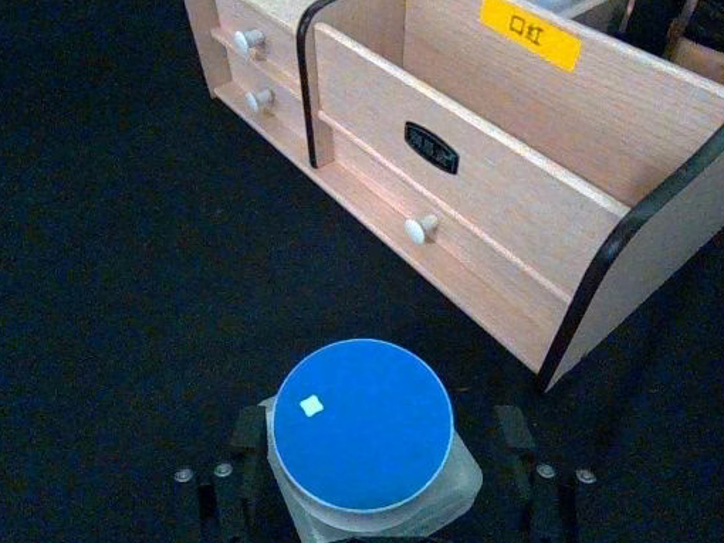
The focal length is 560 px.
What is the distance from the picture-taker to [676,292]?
25.6 cm

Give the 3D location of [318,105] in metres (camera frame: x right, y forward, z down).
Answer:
(-0.022, 0.277, -0.084)

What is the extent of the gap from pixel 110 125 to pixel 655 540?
0.356 m

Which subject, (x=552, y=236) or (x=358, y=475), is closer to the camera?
(x=358, y=475)

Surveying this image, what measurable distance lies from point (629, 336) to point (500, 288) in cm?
5.9

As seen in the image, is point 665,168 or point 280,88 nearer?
point 665,168

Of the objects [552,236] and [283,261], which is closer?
[552,236]

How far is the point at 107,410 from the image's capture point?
0.231 meters

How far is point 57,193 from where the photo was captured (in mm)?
310

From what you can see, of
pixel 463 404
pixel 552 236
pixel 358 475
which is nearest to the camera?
pixel 358 475

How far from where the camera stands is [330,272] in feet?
0.898

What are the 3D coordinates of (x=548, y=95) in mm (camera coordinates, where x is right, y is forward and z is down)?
(79, 234, -75)

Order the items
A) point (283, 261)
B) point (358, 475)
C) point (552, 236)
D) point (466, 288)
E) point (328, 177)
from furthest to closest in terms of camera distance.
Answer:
point (328, 177) → point (283, 261) → point (466, 288) → point (552, 236) → point (358, 475)

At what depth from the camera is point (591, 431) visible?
0.221 metres

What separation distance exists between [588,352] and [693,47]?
0.407ft

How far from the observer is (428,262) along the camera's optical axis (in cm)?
26.7

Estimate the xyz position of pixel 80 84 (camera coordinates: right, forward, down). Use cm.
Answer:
(-19.6, 37.8, -13.0)

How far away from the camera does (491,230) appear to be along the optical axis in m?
0.220

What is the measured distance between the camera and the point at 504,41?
23.7 centimetres

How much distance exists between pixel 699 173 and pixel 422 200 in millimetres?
115

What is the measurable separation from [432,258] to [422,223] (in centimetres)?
2.0

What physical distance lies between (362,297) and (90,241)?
5.78 inches

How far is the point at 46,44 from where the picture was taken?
413 mm
